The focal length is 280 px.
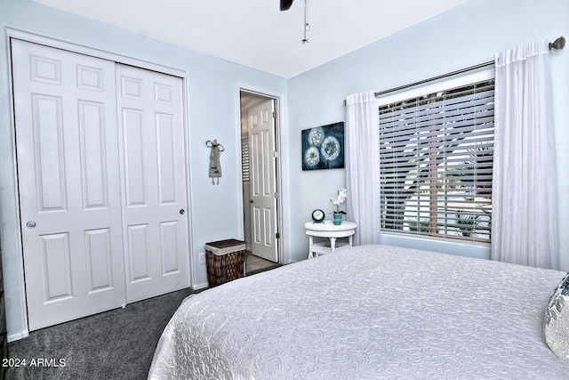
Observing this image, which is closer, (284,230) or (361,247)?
(361,247)

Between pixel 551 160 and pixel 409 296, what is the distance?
63.8 inches

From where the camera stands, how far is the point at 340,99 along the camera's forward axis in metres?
3.23

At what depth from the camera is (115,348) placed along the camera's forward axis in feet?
6.56

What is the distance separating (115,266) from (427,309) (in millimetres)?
2669

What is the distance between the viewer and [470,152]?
2.26m

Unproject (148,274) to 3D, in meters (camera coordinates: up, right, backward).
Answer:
(-0.86, -1.39, -2.84)

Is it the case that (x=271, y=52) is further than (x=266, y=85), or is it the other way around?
(x=266, y=85)

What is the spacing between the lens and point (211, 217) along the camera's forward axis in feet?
10.5

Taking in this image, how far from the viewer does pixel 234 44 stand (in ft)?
9.58

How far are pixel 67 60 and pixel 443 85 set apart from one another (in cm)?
321

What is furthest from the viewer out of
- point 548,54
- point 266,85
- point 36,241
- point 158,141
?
point 266,85

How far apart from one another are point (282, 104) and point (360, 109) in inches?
51.2

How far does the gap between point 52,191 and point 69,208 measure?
0.61 ft

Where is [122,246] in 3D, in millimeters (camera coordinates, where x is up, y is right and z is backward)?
(-536, -1552, -2668)

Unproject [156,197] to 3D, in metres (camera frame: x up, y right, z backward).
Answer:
(-0.07, -1.32, -2.87)

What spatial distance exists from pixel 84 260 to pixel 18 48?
5.79 feet

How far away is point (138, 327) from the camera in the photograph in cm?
227

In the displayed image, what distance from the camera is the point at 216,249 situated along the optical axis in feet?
9.60

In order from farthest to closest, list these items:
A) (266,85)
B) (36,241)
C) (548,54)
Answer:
(266,85), (36,241), (548,54)

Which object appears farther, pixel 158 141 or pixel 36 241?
pixel 158 141

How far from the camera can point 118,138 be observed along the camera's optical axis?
104 inches

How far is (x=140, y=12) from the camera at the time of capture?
2.34 meters
